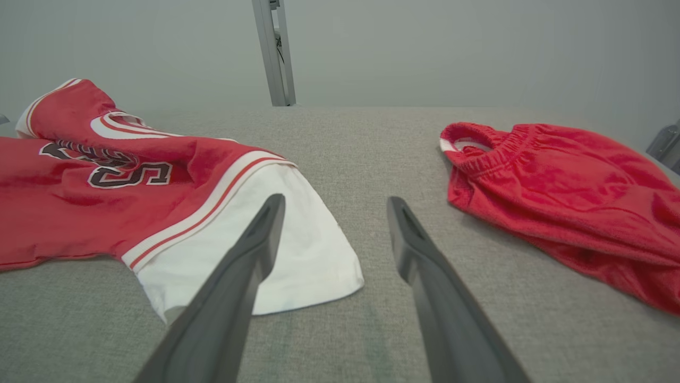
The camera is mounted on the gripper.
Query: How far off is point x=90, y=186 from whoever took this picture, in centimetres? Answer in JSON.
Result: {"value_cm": 21.6}
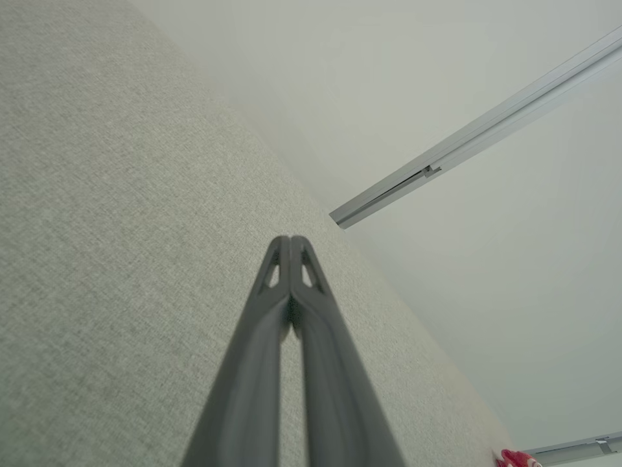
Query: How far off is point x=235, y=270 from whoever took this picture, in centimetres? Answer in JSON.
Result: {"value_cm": 23.2}
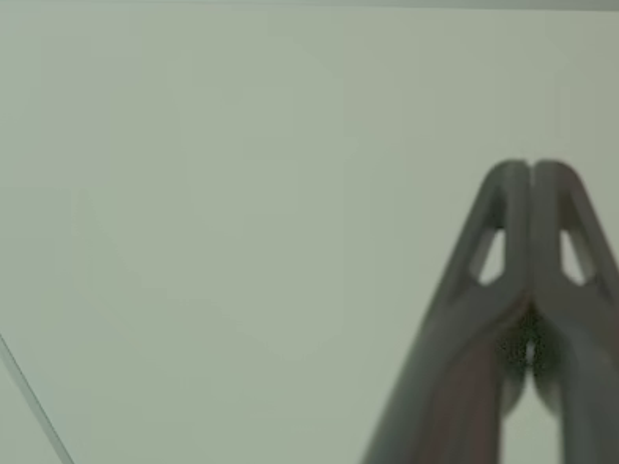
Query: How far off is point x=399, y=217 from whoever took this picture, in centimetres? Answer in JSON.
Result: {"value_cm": 91.4}
